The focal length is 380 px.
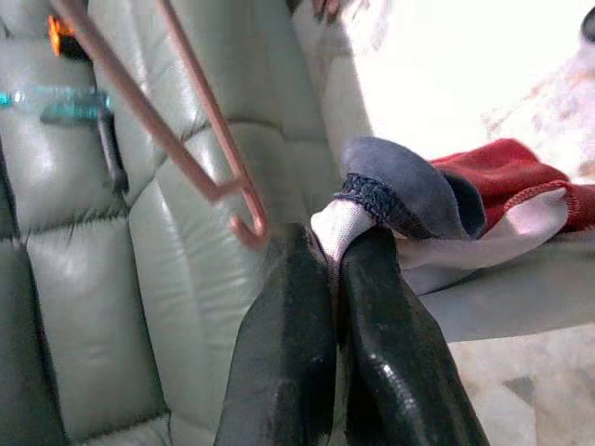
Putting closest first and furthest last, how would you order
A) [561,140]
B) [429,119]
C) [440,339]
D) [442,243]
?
[440,339] < [442,243] < [561,140] < [429,119]

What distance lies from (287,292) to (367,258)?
0.058 feet

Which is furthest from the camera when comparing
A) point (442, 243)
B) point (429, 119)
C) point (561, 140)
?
point (429, 119)

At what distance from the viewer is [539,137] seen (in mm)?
683

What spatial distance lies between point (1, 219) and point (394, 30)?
1.065 meters

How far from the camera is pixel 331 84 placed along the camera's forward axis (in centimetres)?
99.3

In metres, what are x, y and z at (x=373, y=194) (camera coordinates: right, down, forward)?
(0.015, -0.006, 0.079)

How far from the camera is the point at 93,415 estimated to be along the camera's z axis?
90.5 cm

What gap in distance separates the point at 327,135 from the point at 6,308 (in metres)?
0.893

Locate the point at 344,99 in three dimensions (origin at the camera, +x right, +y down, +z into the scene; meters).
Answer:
(0.114, -0.311, 0.967)

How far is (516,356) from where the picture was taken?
71.9cm

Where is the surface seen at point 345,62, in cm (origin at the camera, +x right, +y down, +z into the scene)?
(11.5, -40.3, 95.7)

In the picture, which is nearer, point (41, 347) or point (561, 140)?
point (561, 140)

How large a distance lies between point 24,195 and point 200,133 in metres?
0.603

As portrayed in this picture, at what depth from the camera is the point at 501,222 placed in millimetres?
116

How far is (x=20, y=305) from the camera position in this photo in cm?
90.9

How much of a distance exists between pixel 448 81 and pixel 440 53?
0.207 ft

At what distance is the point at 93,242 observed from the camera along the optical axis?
0.977m

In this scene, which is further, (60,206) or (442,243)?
(60,206)

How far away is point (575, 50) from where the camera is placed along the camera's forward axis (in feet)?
2.071

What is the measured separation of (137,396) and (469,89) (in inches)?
40.59

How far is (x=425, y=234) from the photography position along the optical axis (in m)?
0.087

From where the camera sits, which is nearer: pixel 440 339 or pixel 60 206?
pixel 440 339
